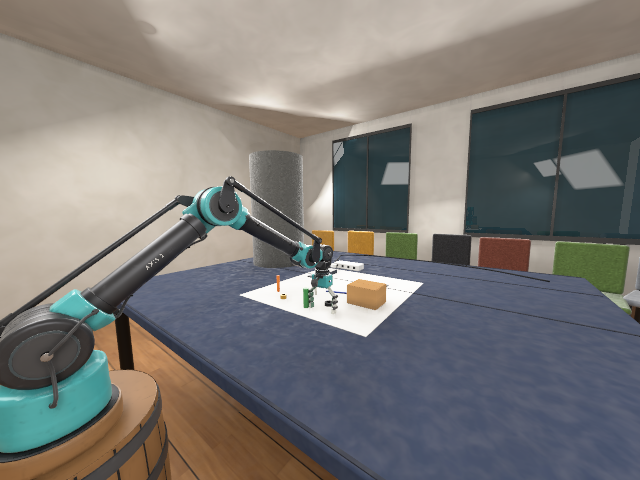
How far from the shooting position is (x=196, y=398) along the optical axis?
1.558 metres

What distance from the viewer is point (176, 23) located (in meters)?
1.933

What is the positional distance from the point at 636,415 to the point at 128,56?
12.426 ft

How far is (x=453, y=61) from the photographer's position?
246.4 cm

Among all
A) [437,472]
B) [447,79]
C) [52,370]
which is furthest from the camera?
[447,79]

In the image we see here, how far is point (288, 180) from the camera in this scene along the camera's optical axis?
6.125ft

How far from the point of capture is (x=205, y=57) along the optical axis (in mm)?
2361

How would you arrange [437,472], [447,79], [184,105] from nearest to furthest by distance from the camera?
[437,472], [447,79], [184,105]

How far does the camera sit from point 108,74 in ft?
8.428

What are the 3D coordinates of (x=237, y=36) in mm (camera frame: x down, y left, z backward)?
(-1758, 713, -2083)

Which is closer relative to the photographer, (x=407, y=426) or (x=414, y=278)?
(x=407, y=426)

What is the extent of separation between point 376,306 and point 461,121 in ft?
11.058

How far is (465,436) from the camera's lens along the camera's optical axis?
1.552 feet

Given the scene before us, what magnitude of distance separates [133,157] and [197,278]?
213.7cm

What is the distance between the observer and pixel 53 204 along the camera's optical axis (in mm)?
2312

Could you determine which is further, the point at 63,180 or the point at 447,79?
the point at 447,79

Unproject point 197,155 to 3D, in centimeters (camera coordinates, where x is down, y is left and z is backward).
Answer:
(-117.8, 170.7, -336.1)

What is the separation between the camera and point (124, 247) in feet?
9.091

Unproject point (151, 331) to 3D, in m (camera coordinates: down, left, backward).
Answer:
(0.367, 0.675, -0.967)

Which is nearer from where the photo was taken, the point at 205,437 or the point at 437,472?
the point at 437,472

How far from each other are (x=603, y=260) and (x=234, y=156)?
4432 millimetres

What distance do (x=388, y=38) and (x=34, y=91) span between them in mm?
3212

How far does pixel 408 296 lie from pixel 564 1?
2491 mm
